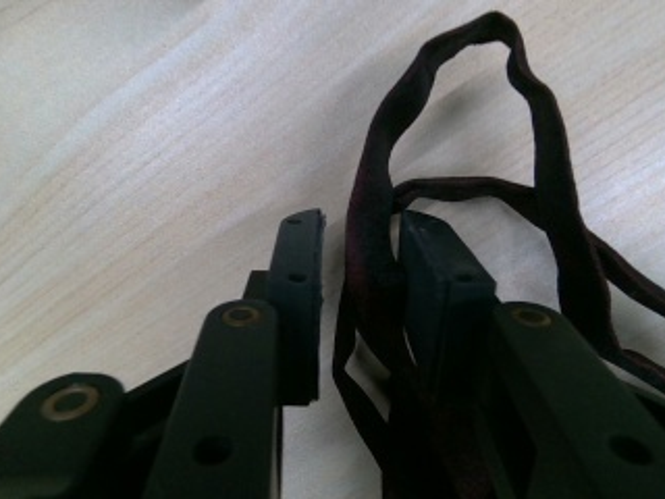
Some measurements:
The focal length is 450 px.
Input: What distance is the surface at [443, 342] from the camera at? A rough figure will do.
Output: 0.08m
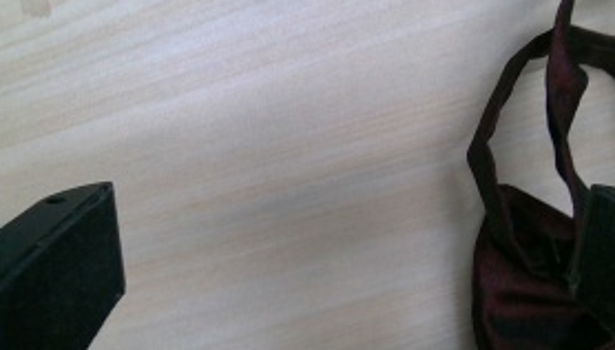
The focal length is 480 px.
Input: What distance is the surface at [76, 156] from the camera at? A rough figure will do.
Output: 0.16m
